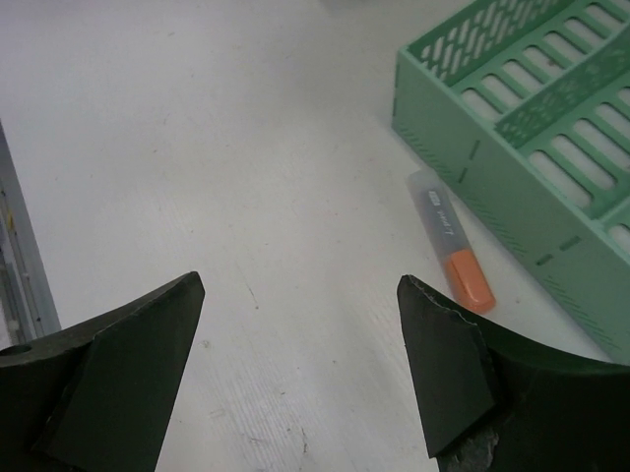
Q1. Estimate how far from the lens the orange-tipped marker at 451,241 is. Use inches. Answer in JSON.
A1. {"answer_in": 11.3}

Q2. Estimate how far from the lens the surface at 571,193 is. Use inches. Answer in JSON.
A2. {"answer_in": 11.6}

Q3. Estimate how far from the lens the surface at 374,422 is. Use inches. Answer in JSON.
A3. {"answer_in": 10.5}

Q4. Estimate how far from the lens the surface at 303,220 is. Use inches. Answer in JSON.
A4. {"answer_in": 12.6}

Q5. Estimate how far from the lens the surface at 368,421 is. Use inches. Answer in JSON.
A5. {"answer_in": 10.5}

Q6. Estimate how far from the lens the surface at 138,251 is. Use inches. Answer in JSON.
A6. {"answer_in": 13.1}

